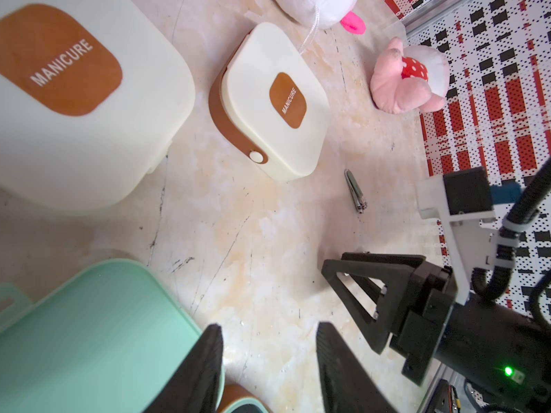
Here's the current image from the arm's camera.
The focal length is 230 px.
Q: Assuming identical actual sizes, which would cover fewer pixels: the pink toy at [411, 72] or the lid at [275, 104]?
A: The pink toy
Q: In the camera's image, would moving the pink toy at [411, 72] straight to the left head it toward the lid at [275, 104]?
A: Yes
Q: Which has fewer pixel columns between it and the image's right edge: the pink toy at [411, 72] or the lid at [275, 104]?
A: The pink toy
